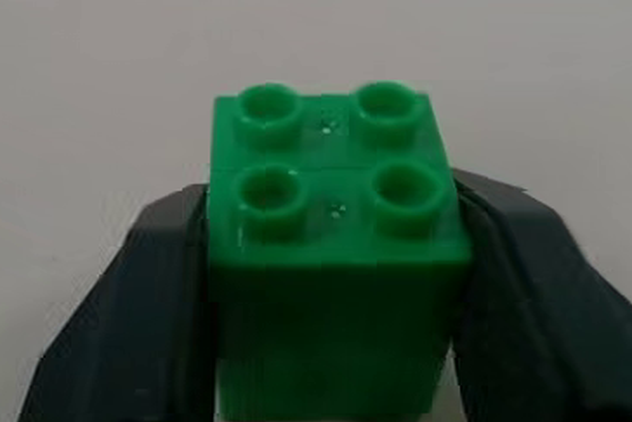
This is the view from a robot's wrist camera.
[request] Work out how long the small green studded plastic cube at [335, 250] is. Answer in a sentence.
[reply] Based on the photo, the length of the small green studded plastic cube at [335, 250] is estimated at 43 mm.
[request] How wide is the small green studded plastic cube at [335, 250] from the gripper's point of view? Answer in a sentence.
[reply] The real-world width of the small green studded plastic cube at [335, 250] is close to 29 mm.
[request] distance camera the small green studded plastic cube at [335, 250]
Answer in a sentence.
[reply] The small green studded plastic cube at [335, 250] lies at roughly 76 mm from the camera.
